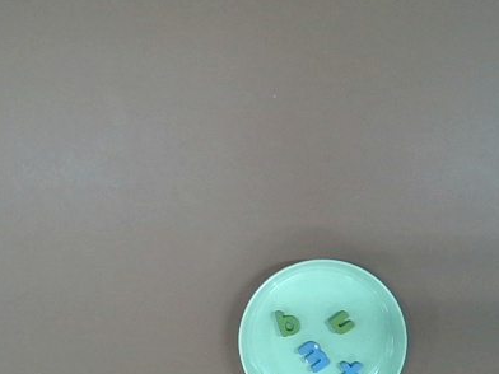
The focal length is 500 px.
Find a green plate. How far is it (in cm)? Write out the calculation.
Pixel: (371, 303)
Opposite edges: (245, 371), (400, 306)
Size in the image = √((400 - 245)² + (371 - 306)²) = 168 px
Real size ≈ 20.1 cm
Distance from the camera = focal length · real size / size in the image = 500 · 20.1 / 168 = 59.8 cm
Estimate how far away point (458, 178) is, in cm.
60.3
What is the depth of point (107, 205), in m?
0.618
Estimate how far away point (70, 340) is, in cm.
62.7
